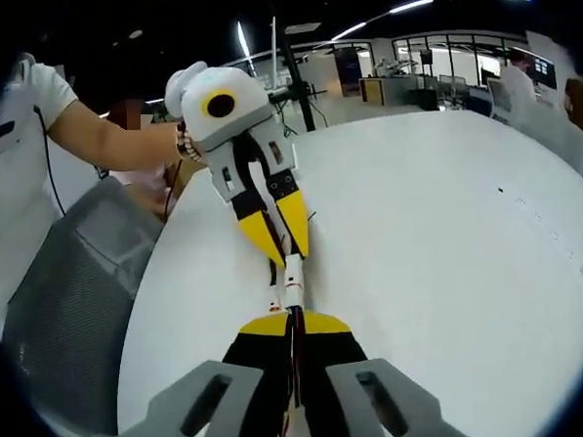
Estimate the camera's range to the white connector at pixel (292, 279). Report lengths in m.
~0.141 meters
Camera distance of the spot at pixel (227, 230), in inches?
~11.5 inches
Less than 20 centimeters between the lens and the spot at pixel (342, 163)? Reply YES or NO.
NO
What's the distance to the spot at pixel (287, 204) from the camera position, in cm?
~15.3 centimeters
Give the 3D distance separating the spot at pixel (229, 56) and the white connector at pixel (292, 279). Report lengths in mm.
~6504 millimeters
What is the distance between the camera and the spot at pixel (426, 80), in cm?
~324.1 centimeters
